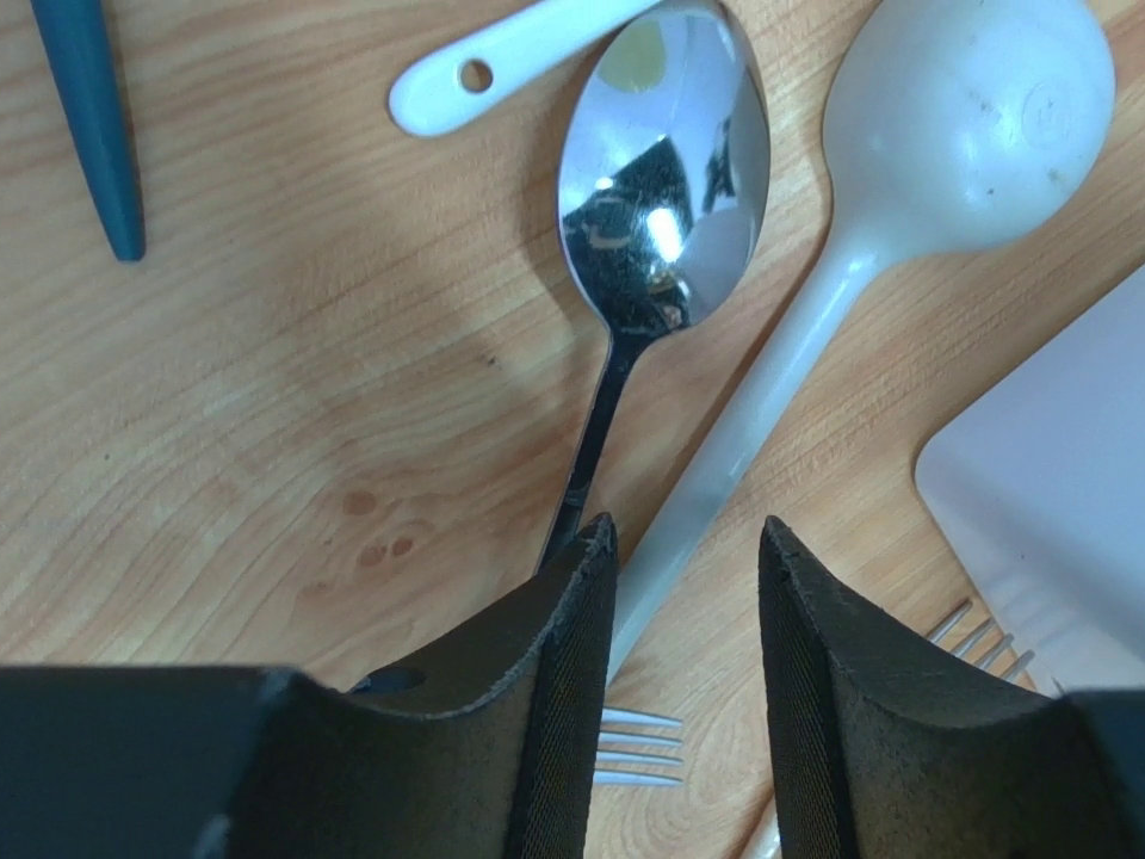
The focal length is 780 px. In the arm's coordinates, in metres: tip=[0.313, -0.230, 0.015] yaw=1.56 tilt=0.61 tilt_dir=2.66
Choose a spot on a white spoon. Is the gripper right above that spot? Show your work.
White spoon: at (972, 85)
Spot straight below the gripper: (681, 529)
Error right in the image ≈ 0.036 m
Error up in the image ≈ 0.078 m
Image right, in the arm's axes = (cos(yaw), sin(yaw)) = (cos(1.56), sin(1.56)) = (0.011, 1.000)
Image up, in the arm's axes = (-sin(yaw), cos(yaw)) = (-1.000, 0.011)
Move = error right × image right + error up × image up = 0.036 × (0.011, 1.000) + 0.078 × (-1.000, 0.011) = (-0.078, 0.037) m
Goal = tip + move = (0.313, -0.230) + (-0.078, 0.037) = (0.235, -0.193) m
Length of the move = √((-0.078)² + 0.037²) = 0.086 m
Lined up (within 0.02 m)? 0.086 ≥ 0.02, so no
